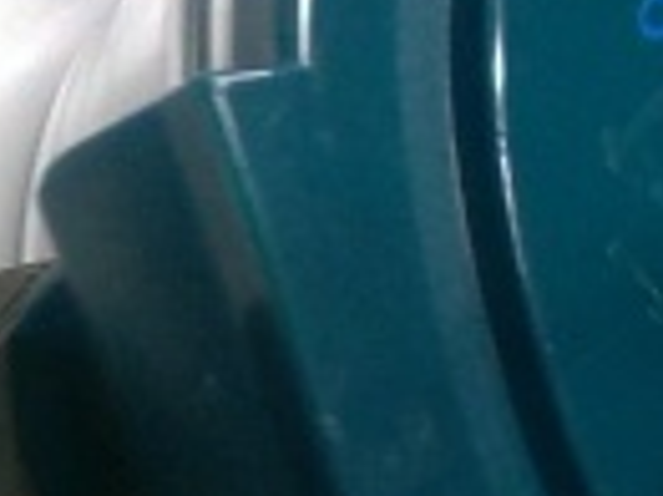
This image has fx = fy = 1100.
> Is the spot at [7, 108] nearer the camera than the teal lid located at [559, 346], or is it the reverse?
Looks like the teal lid located at [559, 346].
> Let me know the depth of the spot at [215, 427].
It's 6.6 cm away.
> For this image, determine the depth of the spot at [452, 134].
Somewhere near 7.6 cm.
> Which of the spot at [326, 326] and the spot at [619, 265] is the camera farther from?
The spot at [619, 265], it's more distant.
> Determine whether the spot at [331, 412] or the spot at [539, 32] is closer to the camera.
It looks like the spot at [331, 412] is nearer.
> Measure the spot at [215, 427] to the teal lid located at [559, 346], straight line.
Close to 2.5 cm.
